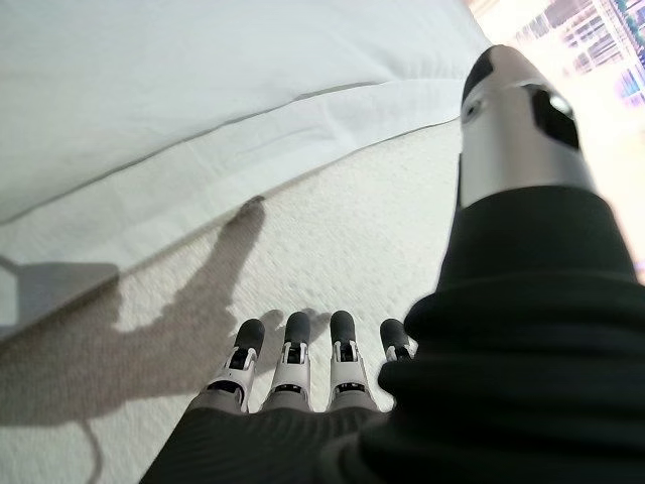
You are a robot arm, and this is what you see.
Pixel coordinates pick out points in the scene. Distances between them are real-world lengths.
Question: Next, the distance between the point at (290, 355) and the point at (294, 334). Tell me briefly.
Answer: Approximately 1 cm.

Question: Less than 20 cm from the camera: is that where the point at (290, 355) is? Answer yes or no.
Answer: Yes

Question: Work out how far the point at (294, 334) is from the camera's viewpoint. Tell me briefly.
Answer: I'd estimate 13 cm.

